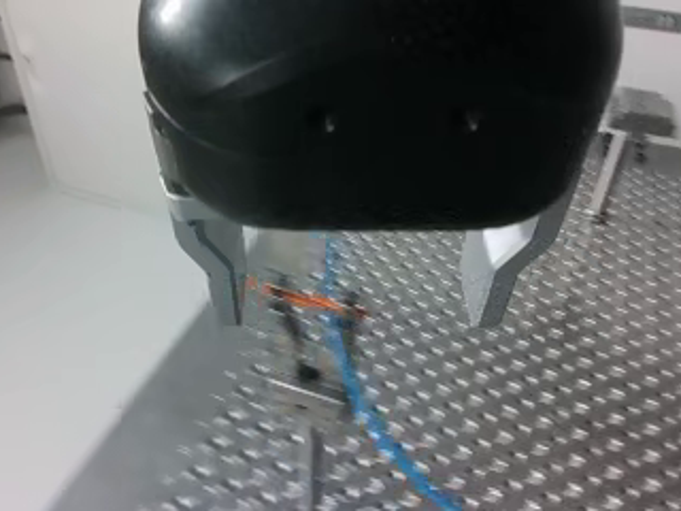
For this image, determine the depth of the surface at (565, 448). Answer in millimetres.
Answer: 376mm
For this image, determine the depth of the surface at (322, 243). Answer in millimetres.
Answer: 515mm
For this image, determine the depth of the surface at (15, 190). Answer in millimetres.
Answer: 1689mm
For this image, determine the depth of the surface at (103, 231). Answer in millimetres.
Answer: 1576mm
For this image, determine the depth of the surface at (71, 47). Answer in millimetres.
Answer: 1414mm
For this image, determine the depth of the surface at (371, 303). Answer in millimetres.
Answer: 463mm
